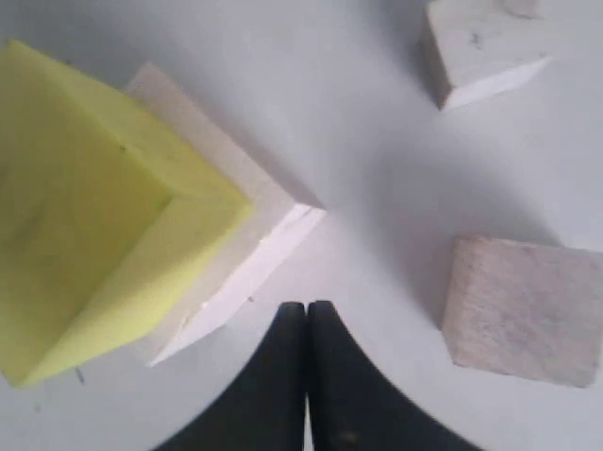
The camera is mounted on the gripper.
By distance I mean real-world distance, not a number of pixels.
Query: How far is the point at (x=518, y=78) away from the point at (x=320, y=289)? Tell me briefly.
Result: Best guess: 13.5 centimeters.
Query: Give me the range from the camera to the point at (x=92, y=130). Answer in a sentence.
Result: It's about 11.2 centimeters away.
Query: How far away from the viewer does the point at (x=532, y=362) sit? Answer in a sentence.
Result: I'd say 17.4 centimeters.
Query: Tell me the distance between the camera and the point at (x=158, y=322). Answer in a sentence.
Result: The point at (x=158, y=322) sits about 16.8 centimeters away.
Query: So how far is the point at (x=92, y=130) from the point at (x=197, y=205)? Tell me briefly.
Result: 3.0 centimeters or so.
